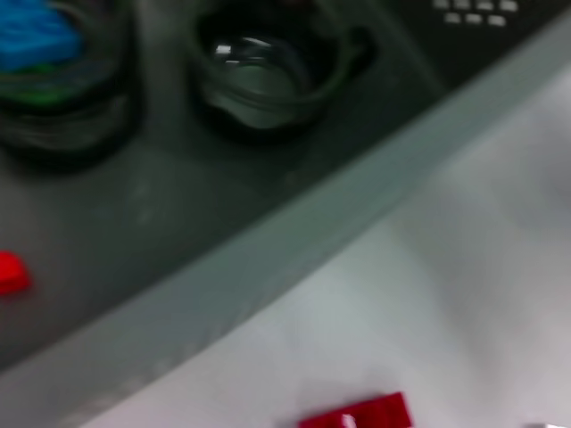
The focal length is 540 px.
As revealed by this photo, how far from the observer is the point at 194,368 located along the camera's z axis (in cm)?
23.9

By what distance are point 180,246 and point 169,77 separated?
0.306ft

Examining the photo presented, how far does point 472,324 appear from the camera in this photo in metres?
0.27

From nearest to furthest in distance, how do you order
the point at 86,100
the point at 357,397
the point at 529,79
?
the point at 529,79 < the point at 86,100 < the point at 357,397

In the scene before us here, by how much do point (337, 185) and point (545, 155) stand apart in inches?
10.06

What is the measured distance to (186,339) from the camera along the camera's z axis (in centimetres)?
9.2

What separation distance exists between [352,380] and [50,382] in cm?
18.6

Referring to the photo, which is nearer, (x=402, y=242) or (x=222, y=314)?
(x=222, y=314)

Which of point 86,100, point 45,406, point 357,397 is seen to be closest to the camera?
point 45,406

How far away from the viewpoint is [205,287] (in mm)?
95

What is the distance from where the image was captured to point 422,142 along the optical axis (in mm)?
113

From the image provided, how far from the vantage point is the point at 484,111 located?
120mm

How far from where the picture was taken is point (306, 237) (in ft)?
0.33

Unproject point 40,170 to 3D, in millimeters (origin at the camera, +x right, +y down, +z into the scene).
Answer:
(-112, -22, 258)

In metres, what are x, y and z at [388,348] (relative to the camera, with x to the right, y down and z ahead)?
(0.052, 0.062, 0.259)

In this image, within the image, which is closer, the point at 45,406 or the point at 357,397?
the point at 45,406

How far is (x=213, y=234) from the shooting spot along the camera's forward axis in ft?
0.86

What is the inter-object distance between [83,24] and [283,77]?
0.11m

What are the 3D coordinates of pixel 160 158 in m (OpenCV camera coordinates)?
(-0.059, -0.030, 0.271)

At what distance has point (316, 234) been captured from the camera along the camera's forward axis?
0.335 ft

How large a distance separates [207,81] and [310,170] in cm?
7.3

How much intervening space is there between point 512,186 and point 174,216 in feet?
0.61
